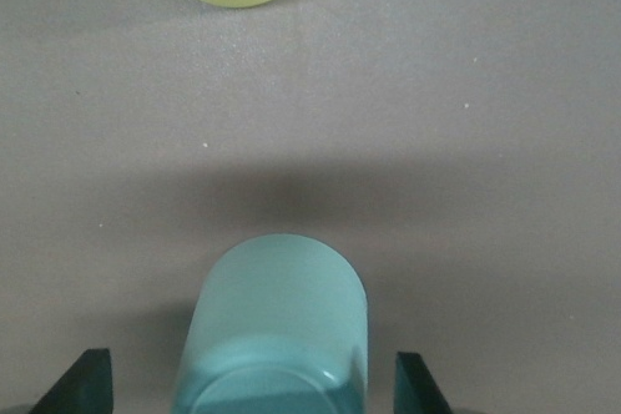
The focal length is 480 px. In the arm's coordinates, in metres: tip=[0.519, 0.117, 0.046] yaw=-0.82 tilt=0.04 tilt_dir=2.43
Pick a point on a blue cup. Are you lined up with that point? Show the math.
Blue cup: pixel (268, 410)
Where the gripper would land: (258, 364)
Offset right in the picture ≈ 0.006 m
Offset up in the picture ≈ 0.007 m, ignoring height (the point only appears below the landing spot because of the viewpoint)
Picture right, in the arm's axes = (cos(yaw), sin(yaw)) = (cos(-0.82), sin(-0.82)) = (0.682, -0.731)
Picture up, in the arm's axes = (-sin(yaw), cos(yaw)) = (0.731, 0.682)
Move = offset right × picture right + offset up × picture up = 0.006 × (0.682, -0.731) + 0.007 × (0.731, 0.682) = (0.009, 0.000) m
Target = tip + move = (0.519, 0.117) + (0.009, 0.000) = (0.528, 0.117) m
Length of the move = √(0.009² + 0.000²) = 0.009 m
Lined up (within 0.02 m)? 0.009 < 0.02, so yes
